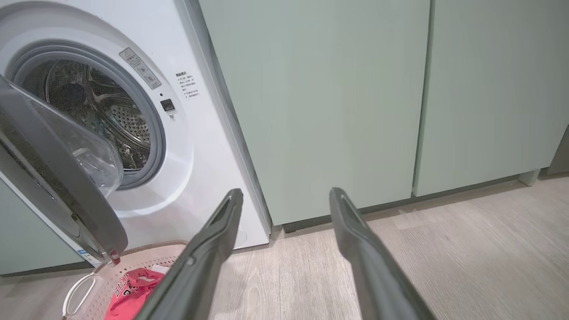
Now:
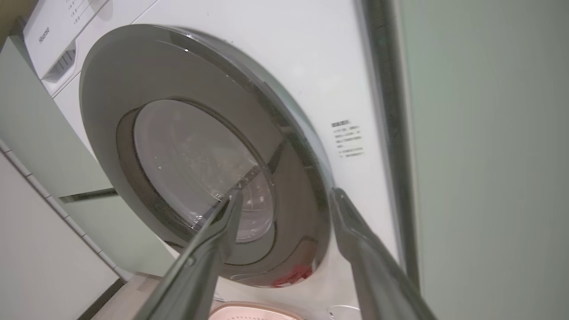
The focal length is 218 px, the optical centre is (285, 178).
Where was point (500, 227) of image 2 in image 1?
[284, 138]
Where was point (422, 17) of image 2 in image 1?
[213, 16]
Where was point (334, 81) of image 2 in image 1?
[172, 47]
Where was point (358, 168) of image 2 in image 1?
[198, 104]
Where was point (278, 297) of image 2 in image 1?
[166, 237]
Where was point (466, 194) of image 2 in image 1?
[261, 119]
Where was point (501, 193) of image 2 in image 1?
[277, 116]
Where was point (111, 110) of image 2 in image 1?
out of view
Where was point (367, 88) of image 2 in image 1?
[191, 52]
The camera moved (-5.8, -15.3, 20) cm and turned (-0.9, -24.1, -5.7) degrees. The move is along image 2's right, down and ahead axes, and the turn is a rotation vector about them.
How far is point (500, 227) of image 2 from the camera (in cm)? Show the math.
Same point in image 1: (284, 138)
Lens distortion: too large to triangulate
Depth ≈ 26.6 cm
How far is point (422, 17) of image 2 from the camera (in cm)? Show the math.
Same point in image 1: (213, 16)
Lens distortion: too large to triangulate
Depth ≈ 18.8 cm
